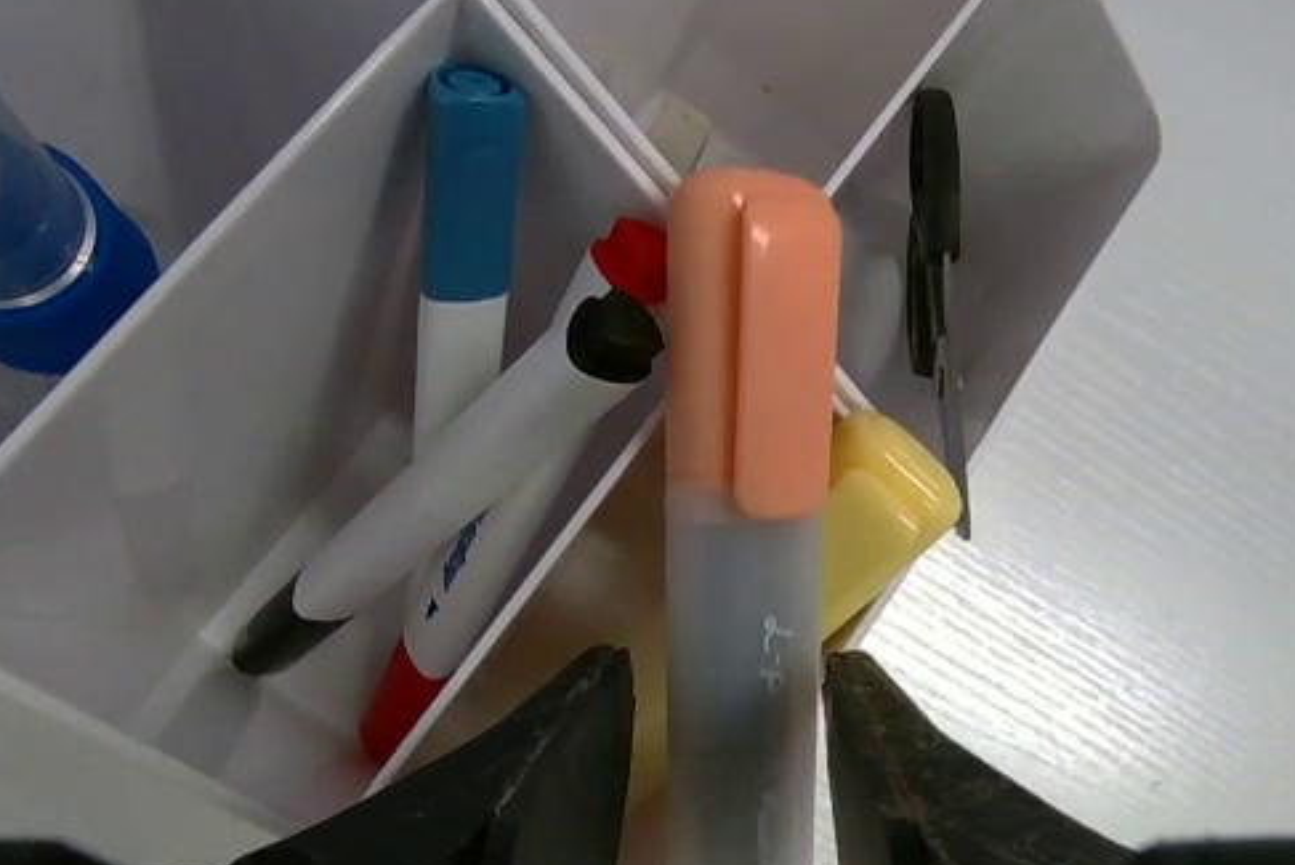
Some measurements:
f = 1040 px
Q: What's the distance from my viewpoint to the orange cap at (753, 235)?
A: 12.1 cm
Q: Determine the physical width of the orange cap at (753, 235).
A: 2.0 cm
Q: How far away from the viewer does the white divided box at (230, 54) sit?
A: 14.8 cm
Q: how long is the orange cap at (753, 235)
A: 4.1 cm
